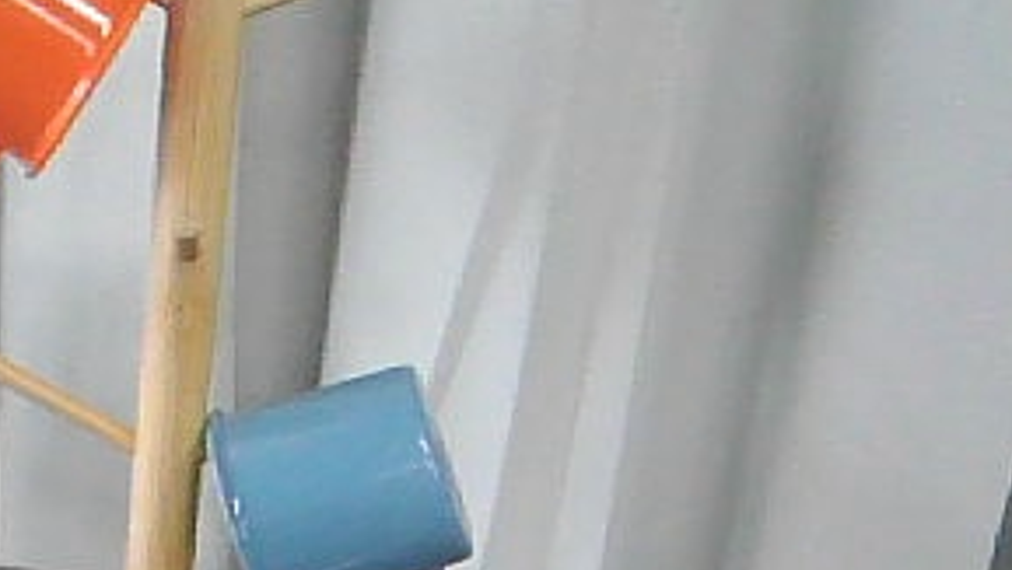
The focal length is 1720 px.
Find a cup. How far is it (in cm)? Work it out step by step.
Pixel: (337, 491)
Opposite edges: (237, 543), (452, 482)
Size in the image = √((452 - 237)² + (543 - 482)²) = 223 px
True size ≈ 6.9 cm
Depth = focal length × true size / size in the image = 1720 × 6.9 / 223 = 53.2 cm
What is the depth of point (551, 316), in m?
0.665
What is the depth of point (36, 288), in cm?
68.8
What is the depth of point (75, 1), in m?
0.463
